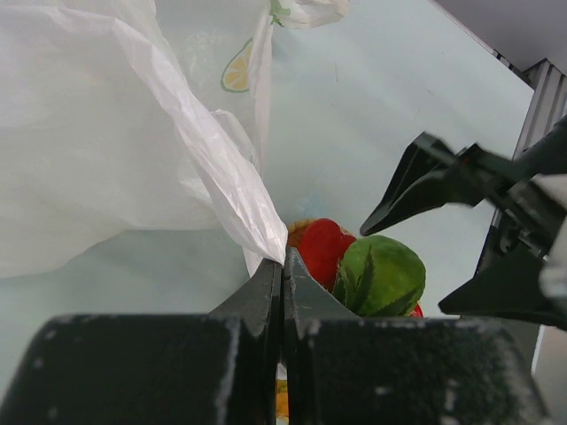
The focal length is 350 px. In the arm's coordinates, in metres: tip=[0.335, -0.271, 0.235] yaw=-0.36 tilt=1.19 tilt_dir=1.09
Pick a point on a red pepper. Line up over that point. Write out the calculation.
Red pepper: pixel (323, 245)
Where the gripper would land: (220, 292)
Error right in the image ≈ 0.090 m
Error up in the image ≈ 0.042 m
Image right, in the arm's axes = (cos(yaw), sin(yaw)) = (cos(-0.36), sin(-0.36)) = (0.936, -0.352)
Image up, in the arm's axes = (-sin(yaw), cos(yaw)) = (0.352, 0.936)
Move = error right × image right + error up × image up = 0.090 × (0.936, -0.352) + 0.042 × (0.352, 0.936) = (0.099, 0.008) m
Goal = tip + move = (0.335, -0.271) + (0.099, 0.008) = (0.434, -0.263) m
Length of the move = √(0.099² + 0.008²) = 0.099 m
Lined up before moving (within 0.02 m)? 0.099 ≥ 0.02, so no
